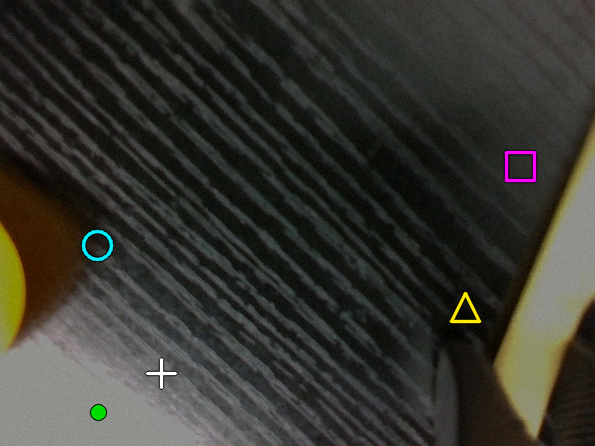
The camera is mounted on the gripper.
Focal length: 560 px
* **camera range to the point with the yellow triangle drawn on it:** 11.8 cm
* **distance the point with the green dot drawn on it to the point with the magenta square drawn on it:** 10.1 cm
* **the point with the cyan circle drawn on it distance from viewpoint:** 11.4 cm
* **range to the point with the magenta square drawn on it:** 11.2 cm
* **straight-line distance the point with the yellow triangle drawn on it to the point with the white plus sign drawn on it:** 6.5 cm
